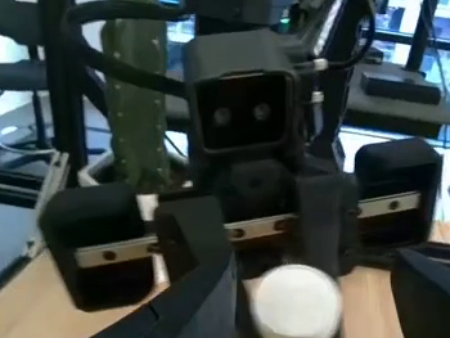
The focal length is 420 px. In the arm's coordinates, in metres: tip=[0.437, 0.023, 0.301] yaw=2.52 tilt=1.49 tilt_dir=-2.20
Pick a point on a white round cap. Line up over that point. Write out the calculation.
White round cap: pixel (296, 298)
Spot straight below the gripper: (305, 334)
Error right in the picture: about -0.002 m
Error up in the picture: about 0.011 m
Picture right, in the arm's axes = (cos(yaw), sin(yaw)) = (cos(2.52), sin(2.52)) = (-0.813, 0.582)
Picture up, in the arm's axes = (-sin(yaw), cos(yaw)) = (-0.582, -0.813)
Move = error right * picture right + error up * picture up = -0.002 * (-0.813, 0.582) + 0.011 * (-0.582, -0.813) = (-0.005, -0.010) m
Target = tip + move = (0.437, 0.023) + (-0.005, -0.010) = (0.432, 0.013) m
Length of the move = sqrt((-0.005)^2 + (-0.010)^2) = 0.011 m
Lined up before moving (within 0.02 m)? 0.011 < 0.02, so yes
